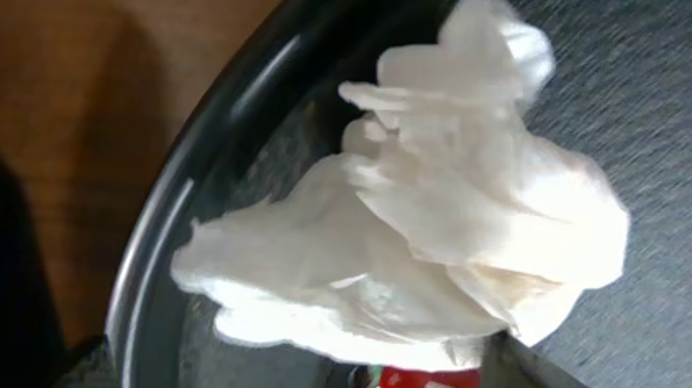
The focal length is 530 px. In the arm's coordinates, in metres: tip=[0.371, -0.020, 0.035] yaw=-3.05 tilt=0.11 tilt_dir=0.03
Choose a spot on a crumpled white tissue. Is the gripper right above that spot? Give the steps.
Crumpled white tissue: at (432, 226)
Where the gripper would land: (302, 324)
Error right in the picture ≈ 0.023 m
Error up in the picture ≈ 0.022 m
Picture right, in the arm's axes = (cos(yaw), sin(yaw)) = (cos(-3.05), sin(-3.05)) = (-0.996, -0.091)
Picture up, in the arm's axes = (-sin(yaw), cos(yaw)) = (0.091, -0.996)
Move = error right * picture right + error up * picture up = 0.023 * (-0.996, -0.091) + 0.022 * (0.091, -0.996) = (-0.021, -0.024) m
New position = tip + move = (0.371, -0.020) + (-0.021, -0.024) = (0.350, -0.044) m
Length of the move = sqrt((-0.021)^2 + (-0.024)^2) = 0.032 m
Lined up (within 0.02 m)? 0.032 >= 0.02, so no
